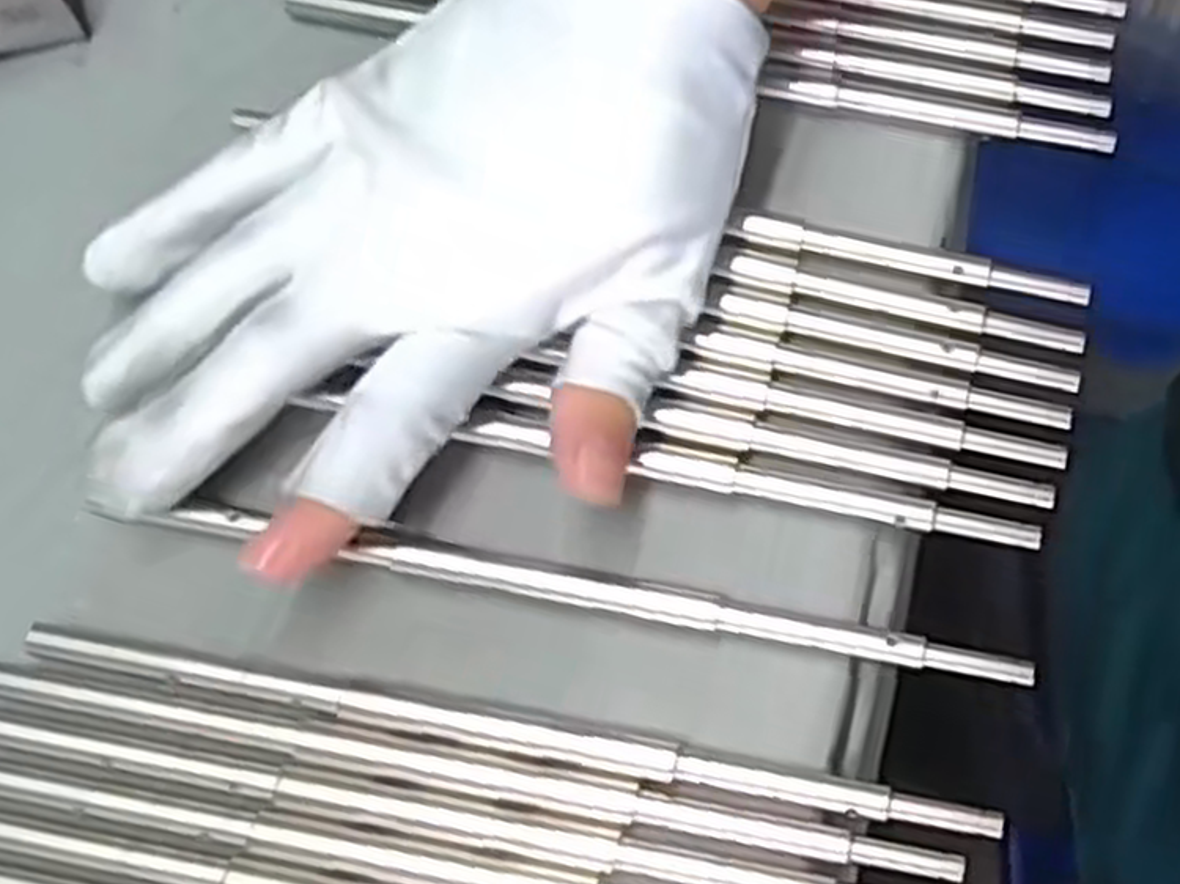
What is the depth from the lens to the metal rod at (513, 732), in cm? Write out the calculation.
Edge pixels: (39, 652), (999, 837)
Actual size across the line of sight ≈ 20.7 cm
Size in pixels = √((999 − 39)² + (837 − 652)²) = 978 px
Focal length ≈ 1230 px
Distance = focal length × actual size / size in pixels = 1230 × 20.7 / 978 = 26.0 cm
